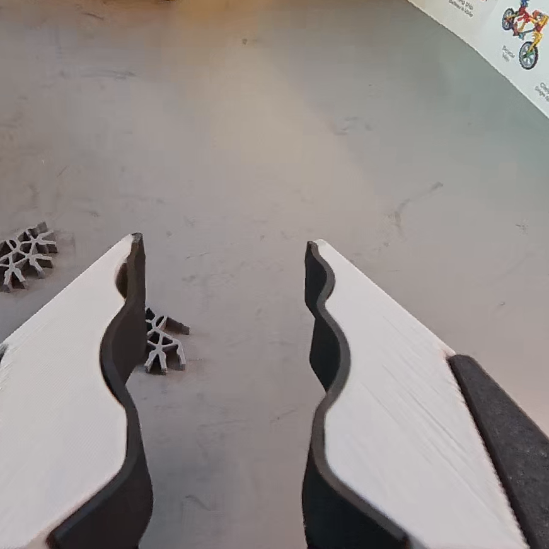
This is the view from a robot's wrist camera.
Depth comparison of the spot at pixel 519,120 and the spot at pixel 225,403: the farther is the spot at pixel 519,120.
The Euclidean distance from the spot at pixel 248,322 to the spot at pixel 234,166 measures 8.9 centimeters.
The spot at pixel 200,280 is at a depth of 21.5 centimeters.
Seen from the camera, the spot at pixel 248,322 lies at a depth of 20.6 centimeters.
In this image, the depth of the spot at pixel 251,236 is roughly 23.2 centimeters.
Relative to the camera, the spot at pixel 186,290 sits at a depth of 21.0 centimeters.
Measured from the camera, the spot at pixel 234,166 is 25.6 centimeters away.
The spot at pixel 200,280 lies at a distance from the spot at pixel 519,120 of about 21.3 centimeters.
